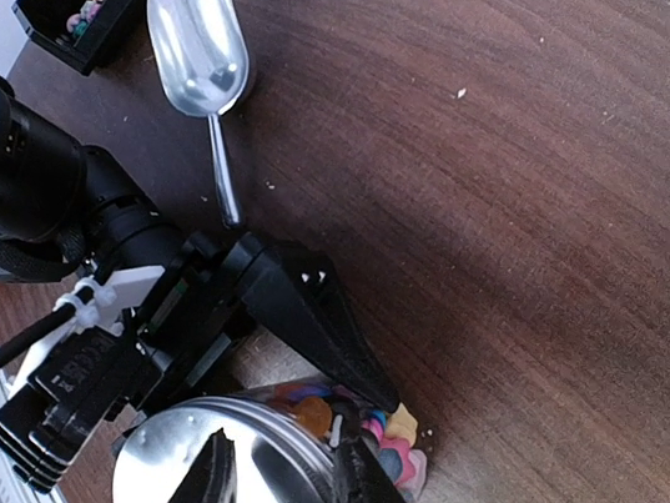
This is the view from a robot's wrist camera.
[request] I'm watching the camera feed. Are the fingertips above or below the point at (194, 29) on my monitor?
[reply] below
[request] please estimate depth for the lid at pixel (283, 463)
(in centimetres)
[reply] 9.6
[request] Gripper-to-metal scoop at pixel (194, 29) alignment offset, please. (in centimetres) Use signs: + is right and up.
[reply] [-5.3, 10.1]
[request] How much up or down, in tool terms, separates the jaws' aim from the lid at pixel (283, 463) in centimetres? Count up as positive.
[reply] -0.7
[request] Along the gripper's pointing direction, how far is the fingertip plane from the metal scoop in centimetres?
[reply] 20.4
